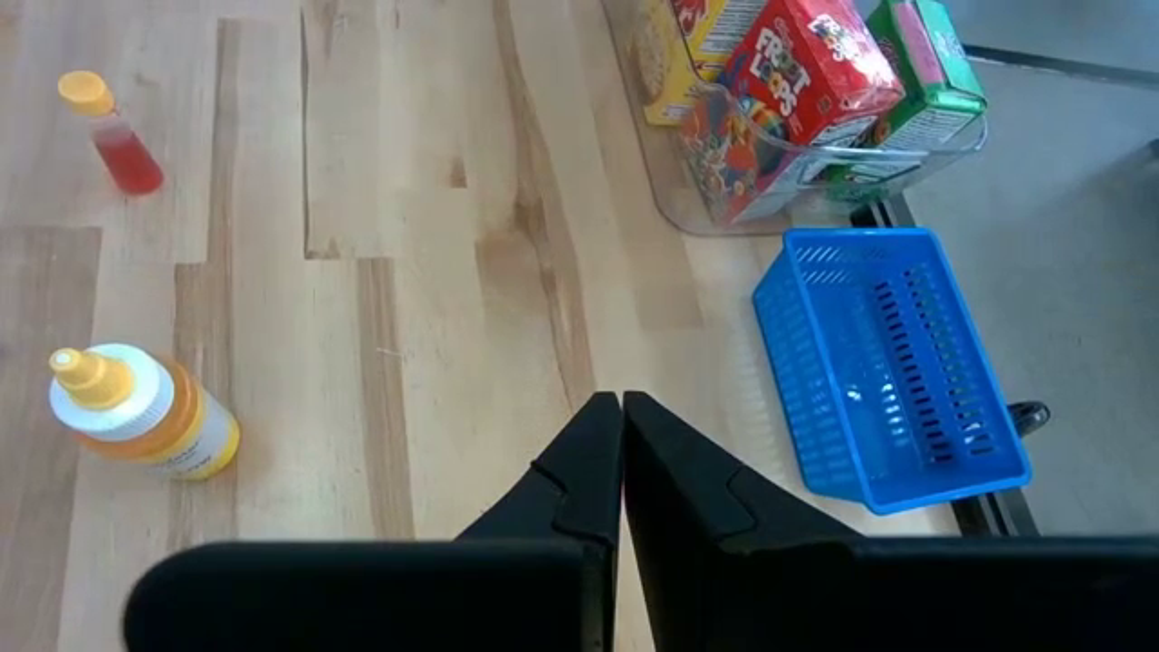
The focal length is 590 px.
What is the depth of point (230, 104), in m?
0.32
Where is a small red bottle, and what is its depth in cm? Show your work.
Position in the image: (131, 163)
Edges: (71, 72), (148, 192)
Size in pixels = sqrt((148 - 71)**2 + (192 - 72)**2) = 143 px
Actual size ~ 6.4 cm
Depth = focal length * actual size / size in pixels = 590 * 6.4 / 143 = 26.4 cm
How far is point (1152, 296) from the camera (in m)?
1.94
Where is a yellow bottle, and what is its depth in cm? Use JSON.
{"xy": [138, 408], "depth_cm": 17.5}
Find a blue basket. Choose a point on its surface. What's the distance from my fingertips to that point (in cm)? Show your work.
Where the fingertips would meet: pixel (633, 423), depth ~ 10.9 cm
Blue basket: pixel (908, 444), depth ~ 36.3 cm
Ahead = object depth - fingertip depth = 36.3 - 10.9 = 25.4 cm
Right of the fingertips ~ 19.5 cm
Down from the fingertips ~ 5.7 cm
Distance = sqrt(ahead**2 + right**2 + down**2) = sqrt(25.4**2 + 19.5**2 + 5.7**2) = 32.5 cm
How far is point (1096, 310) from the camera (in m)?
1.84
